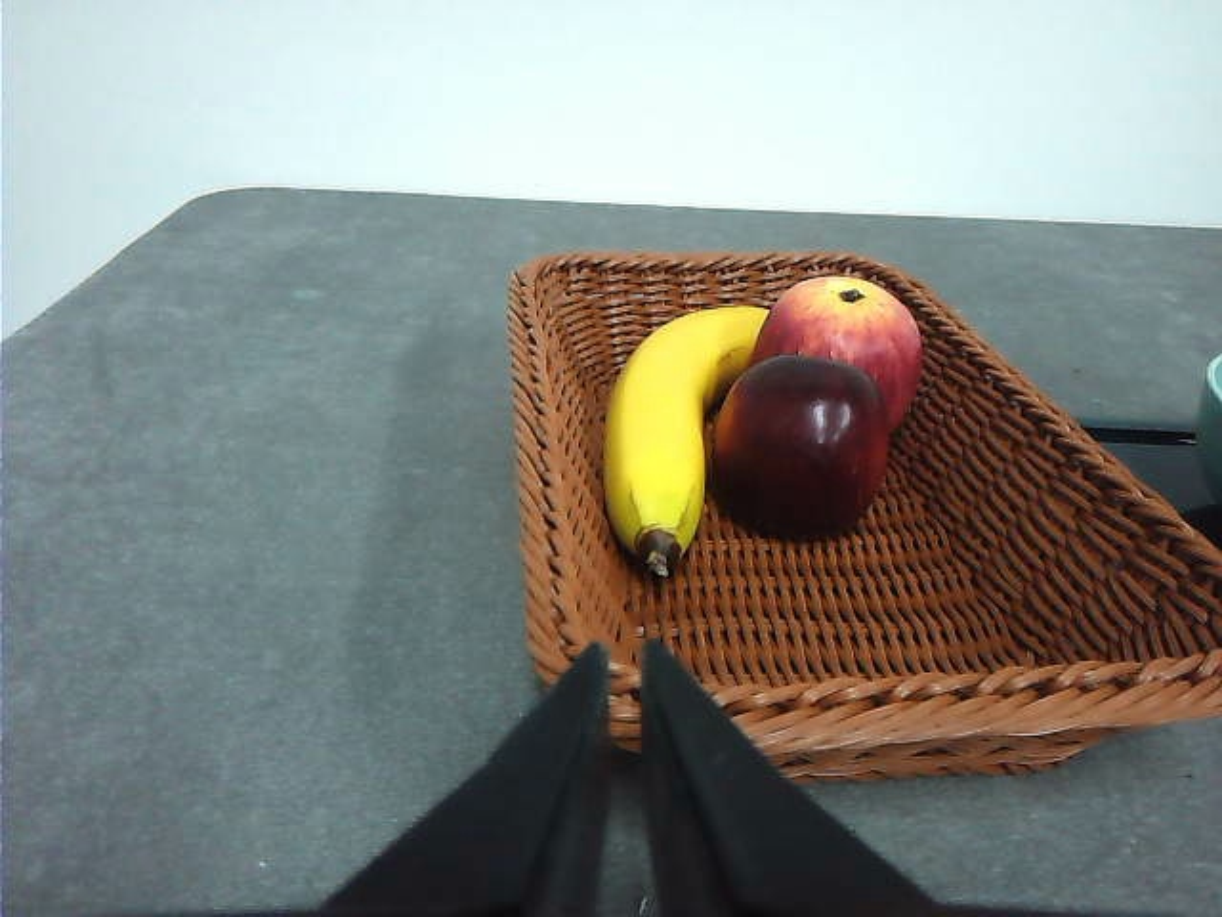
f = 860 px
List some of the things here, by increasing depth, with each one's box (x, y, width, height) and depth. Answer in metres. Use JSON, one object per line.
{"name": "brown wicker basket", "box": [508, 252, 714, 526], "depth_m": 0.293}
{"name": "red apple", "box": [712, 355, 178, 184], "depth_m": 0.296}
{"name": "yellow banana", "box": [603, 306, 165, 271], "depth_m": 0.330}
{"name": "red apple", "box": [752, 275, 170, 155], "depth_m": 0.341}

